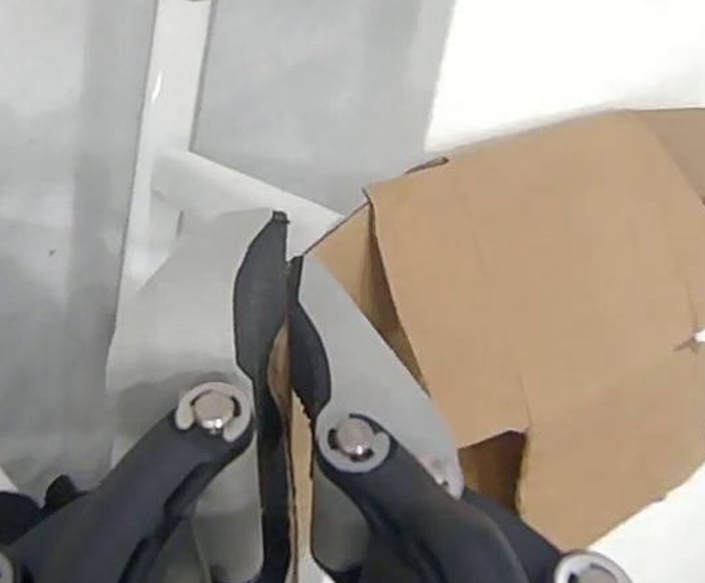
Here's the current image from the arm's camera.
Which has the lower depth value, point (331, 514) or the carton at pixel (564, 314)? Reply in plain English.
Should be point (331, 514).
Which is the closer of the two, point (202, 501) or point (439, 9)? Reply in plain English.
Point (202, 501).
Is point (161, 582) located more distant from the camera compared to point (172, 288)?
nope
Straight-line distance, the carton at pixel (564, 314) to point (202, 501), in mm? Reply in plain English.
Just about 137 millimetres.
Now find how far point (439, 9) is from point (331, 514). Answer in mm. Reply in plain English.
My estimate is 139 millimetres.
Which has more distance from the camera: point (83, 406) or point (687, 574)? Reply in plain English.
Probably point (83, 406).
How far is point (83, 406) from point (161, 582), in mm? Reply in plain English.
The distance is about 792 millimetres.
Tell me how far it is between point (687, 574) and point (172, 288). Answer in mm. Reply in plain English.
They're about 414 millimetres apart.
